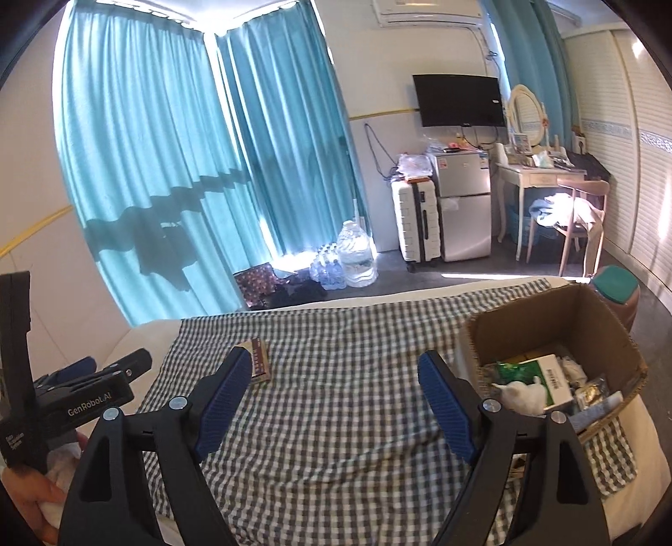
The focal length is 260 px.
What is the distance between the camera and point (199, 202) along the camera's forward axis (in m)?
1.359

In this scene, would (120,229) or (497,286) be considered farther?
(120,229)

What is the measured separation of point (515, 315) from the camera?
1.090 ft

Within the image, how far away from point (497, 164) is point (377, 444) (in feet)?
6.818

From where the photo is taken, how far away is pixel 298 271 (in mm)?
2070

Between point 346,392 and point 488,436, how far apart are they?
1.383ft

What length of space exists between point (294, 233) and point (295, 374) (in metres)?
1.945

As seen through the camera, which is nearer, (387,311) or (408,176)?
(387,311)

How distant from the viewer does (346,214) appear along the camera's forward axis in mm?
2175

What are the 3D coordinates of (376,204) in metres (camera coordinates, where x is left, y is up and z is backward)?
(-0.331, 0.633, -2.045)

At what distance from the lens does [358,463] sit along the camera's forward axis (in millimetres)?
324

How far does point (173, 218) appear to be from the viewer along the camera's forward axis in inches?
45.76

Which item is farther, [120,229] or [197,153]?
[197,153]

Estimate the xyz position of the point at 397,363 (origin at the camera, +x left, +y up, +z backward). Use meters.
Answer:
(-0.118, -0.157, -0.475)

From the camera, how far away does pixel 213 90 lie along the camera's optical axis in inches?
58.36

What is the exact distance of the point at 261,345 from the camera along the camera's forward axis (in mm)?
569

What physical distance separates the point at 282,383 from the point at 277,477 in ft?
0.686
